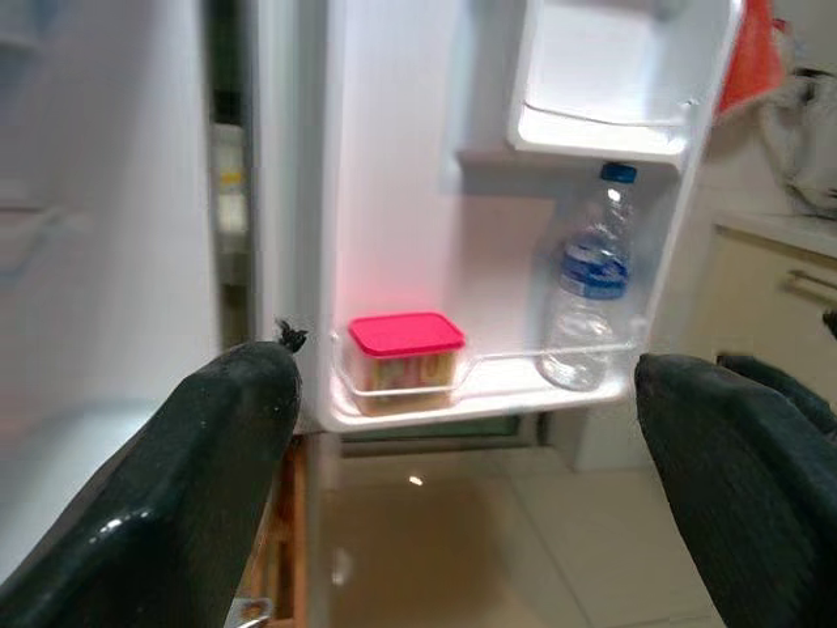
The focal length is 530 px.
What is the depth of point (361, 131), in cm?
38.6
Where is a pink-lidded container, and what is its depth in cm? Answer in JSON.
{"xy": [396, 352], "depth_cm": 39.8}
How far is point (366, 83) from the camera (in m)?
0.374
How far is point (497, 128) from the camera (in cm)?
41.2
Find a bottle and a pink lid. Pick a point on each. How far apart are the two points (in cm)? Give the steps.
Bottle: pixel (591, 278), depth ~ 45.5 cm
Pink lid: pixel (420, 332), depth ~ 41.9 cm
Gap in the image plane ~ 15.4 cm
Depth gap = 45.5 - 41.9 = 3.6 cm
Straight-line distance = sqrt(gap in the image plane**2 + depth gap**2) = sqrt(15.4**2 + 3.6**2) = 15.8 cm
